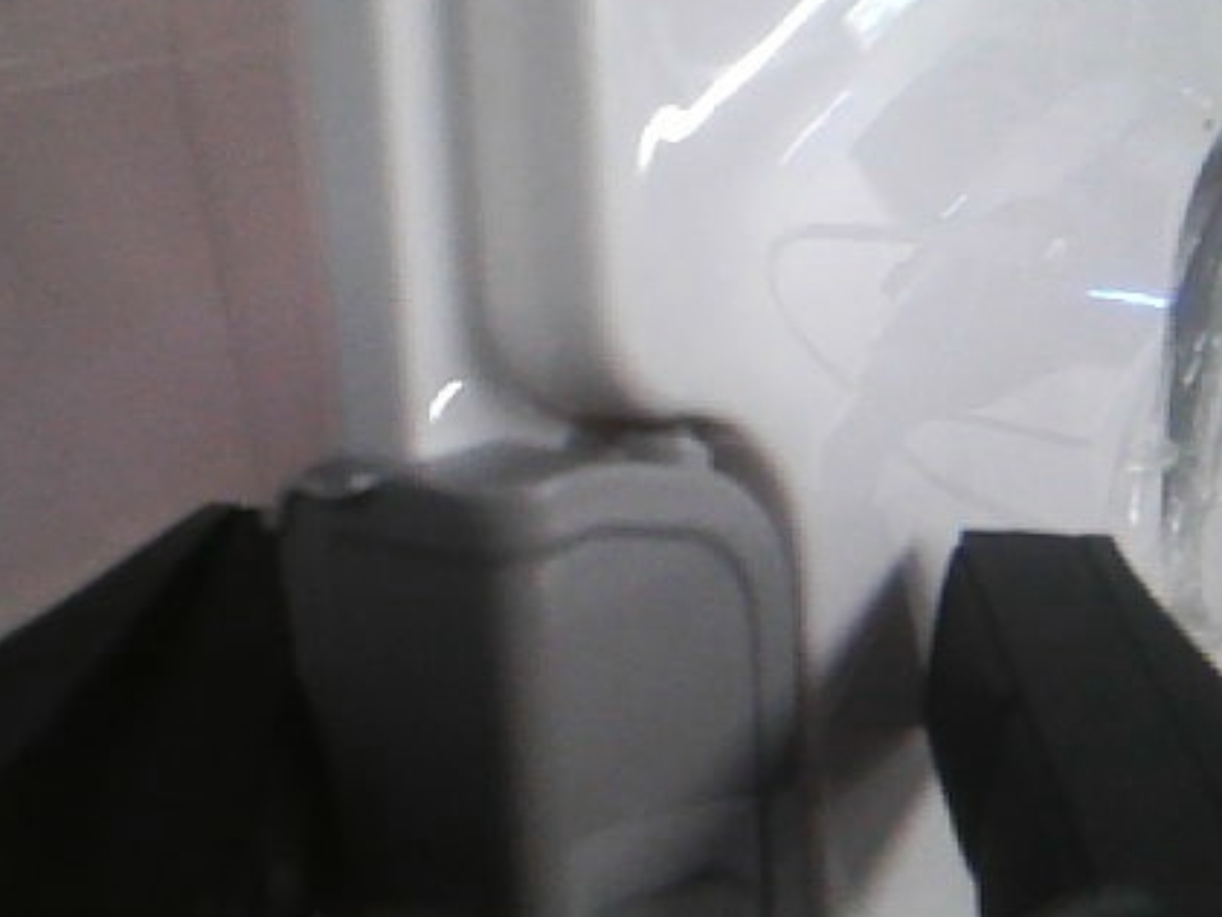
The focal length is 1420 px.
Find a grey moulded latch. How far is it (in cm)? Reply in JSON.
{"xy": [547, 636], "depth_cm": 8.5}
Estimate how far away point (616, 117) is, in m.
0.093
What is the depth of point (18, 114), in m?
0.120
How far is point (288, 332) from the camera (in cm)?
10.2
